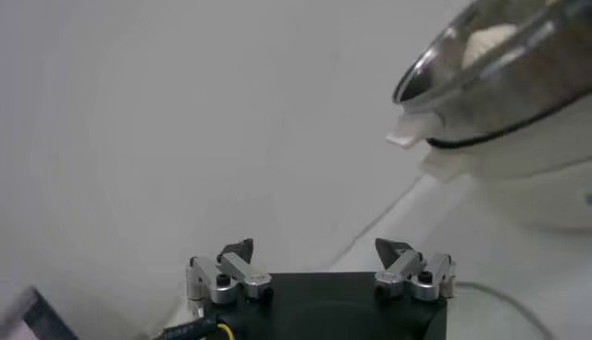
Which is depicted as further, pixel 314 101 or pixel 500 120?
pixel 314 101

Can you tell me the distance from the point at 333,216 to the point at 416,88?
1.165 feet

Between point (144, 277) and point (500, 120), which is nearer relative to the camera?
point (500, 120)

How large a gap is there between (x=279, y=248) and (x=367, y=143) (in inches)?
12.08

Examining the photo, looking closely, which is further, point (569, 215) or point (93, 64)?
point (93, 64)

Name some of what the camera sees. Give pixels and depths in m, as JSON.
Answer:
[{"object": "steamer", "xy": [499, 64], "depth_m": 0.235}]

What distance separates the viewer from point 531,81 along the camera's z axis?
0.763 ft

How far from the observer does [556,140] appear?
0.250 m

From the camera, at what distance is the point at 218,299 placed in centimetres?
15.2

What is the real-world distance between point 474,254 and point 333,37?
47.1 centimetres

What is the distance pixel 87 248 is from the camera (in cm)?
68.4

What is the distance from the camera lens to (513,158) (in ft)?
0.928

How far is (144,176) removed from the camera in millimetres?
658

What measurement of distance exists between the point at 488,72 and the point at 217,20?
538mm

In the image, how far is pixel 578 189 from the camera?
26.8 centimetres

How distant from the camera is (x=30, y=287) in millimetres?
672

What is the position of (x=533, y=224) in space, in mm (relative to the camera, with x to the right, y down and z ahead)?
(266, 58, 342)

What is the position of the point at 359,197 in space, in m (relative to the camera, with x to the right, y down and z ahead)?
(0.135, 0.055, 0.680)
